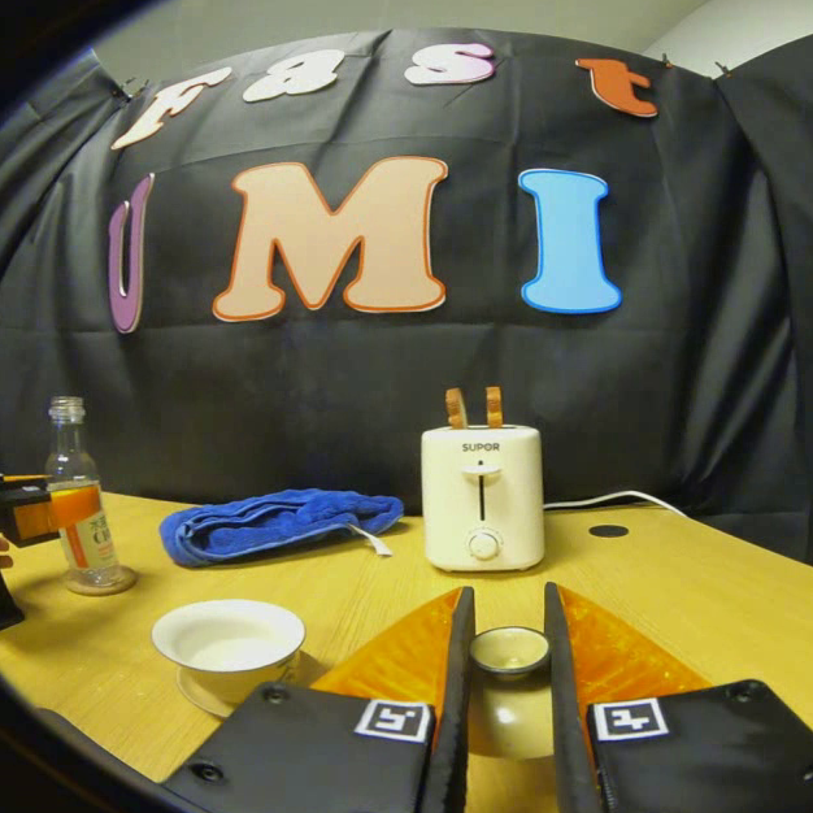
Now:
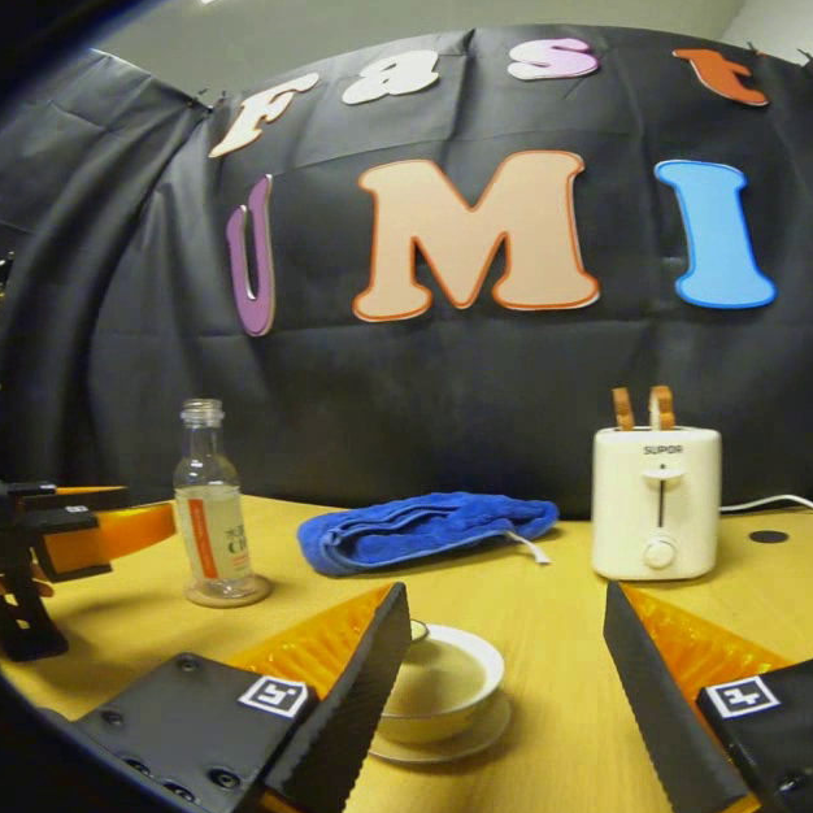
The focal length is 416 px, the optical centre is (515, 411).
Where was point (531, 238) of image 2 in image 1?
[385, 242]
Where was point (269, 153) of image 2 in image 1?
[162, 148]
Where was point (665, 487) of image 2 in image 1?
[484, 482]
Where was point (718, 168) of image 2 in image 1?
[583, 177]
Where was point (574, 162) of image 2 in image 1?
[439, 169]
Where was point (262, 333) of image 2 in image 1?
[130, 330]
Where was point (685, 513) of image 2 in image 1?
[506, 507]
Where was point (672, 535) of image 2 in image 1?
[495, 528]
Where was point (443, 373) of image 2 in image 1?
[293, 372]
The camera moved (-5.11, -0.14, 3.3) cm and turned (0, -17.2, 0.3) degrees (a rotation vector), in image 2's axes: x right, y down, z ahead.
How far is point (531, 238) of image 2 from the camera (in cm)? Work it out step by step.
In image 1: (385, 242)
Lens distortion: too large to triangulate
Depth by eye ≈ 61.9 cm
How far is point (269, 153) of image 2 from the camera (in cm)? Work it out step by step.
In image 1: (162, 148)
Lens distortion: too large to triangulate
Depth by eye ≈ 62.9 cm
